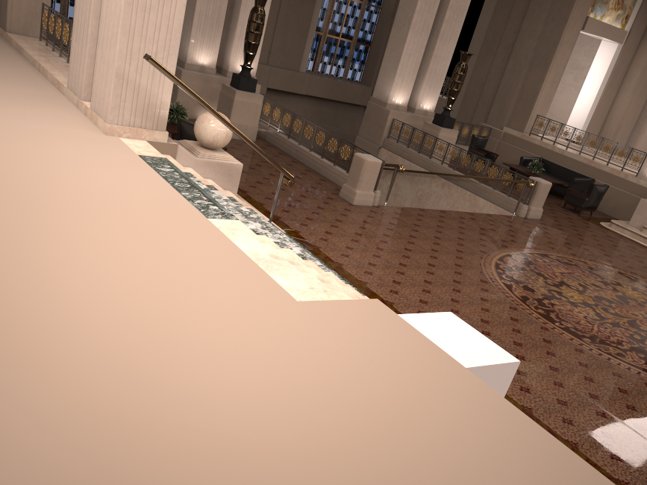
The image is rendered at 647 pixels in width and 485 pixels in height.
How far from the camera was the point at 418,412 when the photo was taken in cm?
368

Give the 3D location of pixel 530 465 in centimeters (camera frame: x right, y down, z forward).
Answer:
(112, 121, 347)

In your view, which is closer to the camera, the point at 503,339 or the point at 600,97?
the point at 503,339

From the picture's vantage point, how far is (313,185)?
12167 millimetres

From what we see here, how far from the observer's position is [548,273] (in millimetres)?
10912

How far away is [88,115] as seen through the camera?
8110mm

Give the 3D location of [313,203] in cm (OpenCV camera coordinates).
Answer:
(-16, -63, 1104)

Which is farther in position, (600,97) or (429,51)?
(600,97)

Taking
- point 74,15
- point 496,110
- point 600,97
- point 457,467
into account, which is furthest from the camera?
point 600,97

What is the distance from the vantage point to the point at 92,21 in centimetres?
809

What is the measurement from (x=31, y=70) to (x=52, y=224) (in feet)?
20.0

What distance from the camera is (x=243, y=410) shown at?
3.24m

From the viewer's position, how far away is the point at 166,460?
2.74 metres

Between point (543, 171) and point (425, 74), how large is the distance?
4.26 m

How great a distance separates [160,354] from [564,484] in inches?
89.6

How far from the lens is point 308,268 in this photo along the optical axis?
6.12m

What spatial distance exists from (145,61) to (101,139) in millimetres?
990

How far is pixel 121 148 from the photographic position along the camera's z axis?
7.27 metres

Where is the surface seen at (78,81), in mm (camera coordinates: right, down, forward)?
(-3069, -1998, 8461)

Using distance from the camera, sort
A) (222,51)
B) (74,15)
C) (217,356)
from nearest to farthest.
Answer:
(217,356) < (74,15) < (222,51)

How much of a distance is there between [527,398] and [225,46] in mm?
11457

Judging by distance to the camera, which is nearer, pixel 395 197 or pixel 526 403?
pixel 526 403

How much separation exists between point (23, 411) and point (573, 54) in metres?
26.2
